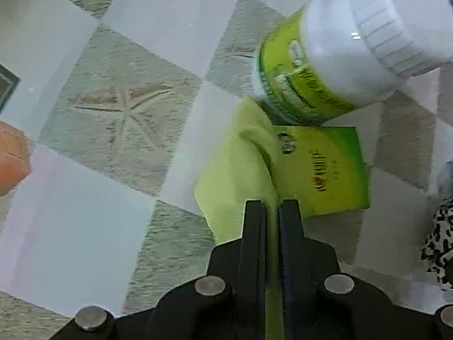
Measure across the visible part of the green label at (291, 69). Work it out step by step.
True size ~ 5.2 cm
Endpoints: (271, 33), (322, 121)
Size in the image = sqrt((322 - 271)**2 + (121 - 33)**2) = 102 px
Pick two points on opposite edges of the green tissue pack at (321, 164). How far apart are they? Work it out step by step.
True size ~ 4.5 cm
Endpoints: (321, 127), (322, 214)
Size in the image = sqrt((322 - 321)**2 + (214 - 127)**2) = 87 px
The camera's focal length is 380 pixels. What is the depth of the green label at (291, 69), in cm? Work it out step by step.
Depth = focal length * true size / size in the image = 380 * 5.2 / 102 = 19.4 cm
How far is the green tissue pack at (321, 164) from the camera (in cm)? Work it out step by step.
Depth = focal length * true size / size in the image = 380 * 4.5 / 87 = 19.7 cm
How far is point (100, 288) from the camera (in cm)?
14.2
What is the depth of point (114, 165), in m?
0.161
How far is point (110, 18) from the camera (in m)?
0.174
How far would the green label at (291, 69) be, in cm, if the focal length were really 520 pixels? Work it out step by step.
Depth = focal length * true size / size in the image = 520 * 5.2 / 102 = 26.5 cm
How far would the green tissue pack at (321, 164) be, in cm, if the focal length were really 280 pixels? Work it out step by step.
Depth = focal length * true size / size in the image = 280 * 4.5 / 87 = 14.5 cm
